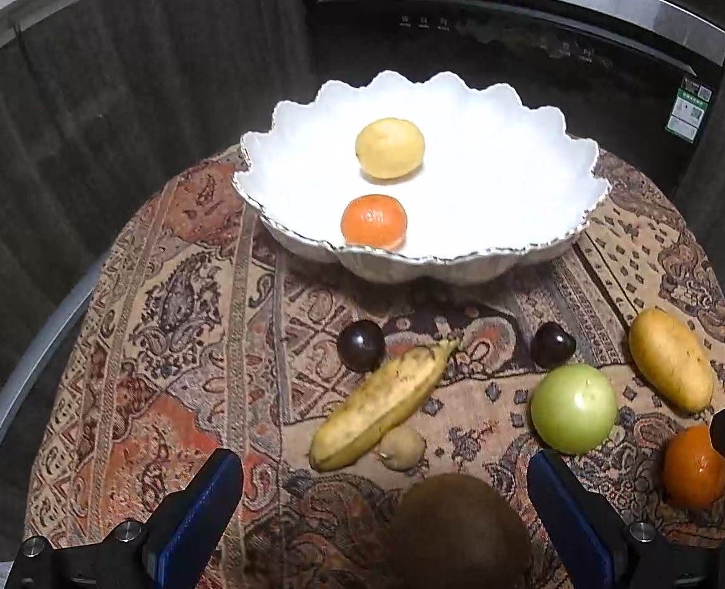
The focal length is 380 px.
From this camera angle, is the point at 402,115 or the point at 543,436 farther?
the point at 402,115

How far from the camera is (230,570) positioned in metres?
0.151

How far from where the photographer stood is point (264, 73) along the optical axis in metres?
0.543

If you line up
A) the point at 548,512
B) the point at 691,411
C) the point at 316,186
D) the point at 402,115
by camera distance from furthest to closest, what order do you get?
the point at 402,115
the point at 316,186
the point at 691,411
the point at 548,512

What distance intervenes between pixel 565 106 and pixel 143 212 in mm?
535

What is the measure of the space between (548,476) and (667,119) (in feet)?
1.662

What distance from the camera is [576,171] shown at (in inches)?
10.41

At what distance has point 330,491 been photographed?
179mm

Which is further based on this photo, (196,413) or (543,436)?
(196,413)

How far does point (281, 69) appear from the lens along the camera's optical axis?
1.861ft

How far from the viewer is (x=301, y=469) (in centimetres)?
18.7

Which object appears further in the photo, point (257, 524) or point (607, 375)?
point (607, 375)

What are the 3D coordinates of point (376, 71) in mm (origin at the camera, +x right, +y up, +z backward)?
(17, 352, -526)

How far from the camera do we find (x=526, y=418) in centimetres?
19.5

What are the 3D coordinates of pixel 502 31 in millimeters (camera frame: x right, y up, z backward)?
(171, 351, -387)

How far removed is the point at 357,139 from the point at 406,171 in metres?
0.051

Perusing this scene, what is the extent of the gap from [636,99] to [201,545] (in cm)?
57.0

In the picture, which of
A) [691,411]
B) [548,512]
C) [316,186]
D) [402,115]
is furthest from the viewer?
[402,115]

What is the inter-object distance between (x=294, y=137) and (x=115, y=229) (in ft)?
0.905

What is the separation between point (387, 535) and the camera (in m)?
0.161

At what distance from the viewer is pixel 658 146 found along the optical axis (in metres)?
0.370

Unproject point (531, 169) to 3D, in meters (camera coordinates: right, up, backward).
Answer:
(0.150, 0.118, -0.311)

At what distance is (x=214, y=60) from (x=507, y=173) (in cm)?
43.1
